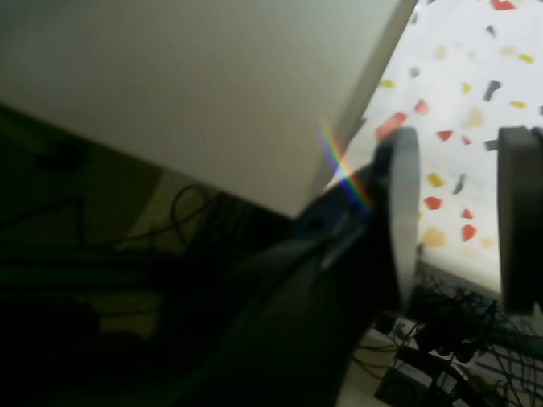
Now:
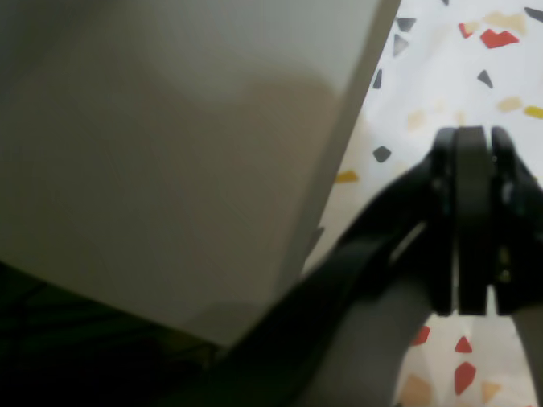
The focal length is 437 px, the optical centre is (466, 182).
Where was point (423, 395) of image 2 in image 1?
[439, 239]
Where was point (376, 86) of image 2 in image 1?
[412, 23]
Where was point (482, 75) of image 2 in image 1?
[489, 28]
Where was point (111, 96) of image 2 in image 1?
[186, 8]
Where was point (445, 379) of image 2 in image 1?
[454, 231]
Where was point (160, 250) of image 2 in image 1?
[220, 131]
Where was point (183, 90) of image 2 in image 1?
[250, 11]
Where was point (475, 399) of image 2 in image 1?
[477, 246]
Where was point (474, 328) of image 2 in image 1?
[475, 205]
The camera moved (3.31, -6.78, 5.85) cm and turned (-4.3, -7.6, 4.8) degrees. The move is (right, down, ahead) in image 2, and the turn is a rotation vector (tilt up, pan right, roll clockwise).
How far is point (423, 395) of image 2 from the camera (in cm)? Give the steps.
Match in image 1: (439, 239)
Lens distortion: small
Corrected for the turn = (439, 239) rotated by (4.3, 7.6, -4.8) degrees = (500, 206)
Parallax in y = 206 - 395 = -189 px
Pixels from centre = 206 - 182 = 24 px
Depth = (focal length · move down - pixels from centre · move ahead) / parallax = (437 · (-6.78) - 24 · 5.85) / (-189) = (-2962.86 - 140.4) / (-189) = -3103.26 / (-189) = 16.4 cm
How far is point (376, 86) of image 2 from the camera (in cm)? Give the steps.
Match in image 1: (412, 23)
Lens distortion: small
Corrected for the turn = (412, 23) rotated by (4.3, 7.6, -4.8) degrees = (455, -11)
Parallax in y = -11 - 86 = -97 px
Pixels from centre = -11 - 182 = -193 px
Depth = (focal length · move down - pixels from centre · move ahead) / parallax = (437 · (-6.78) - (-193) · 5.85) / (-97) = (-2962.86 - (-1129.05)) / (-97) = -1833.81 / (-97) = 18.9 cm
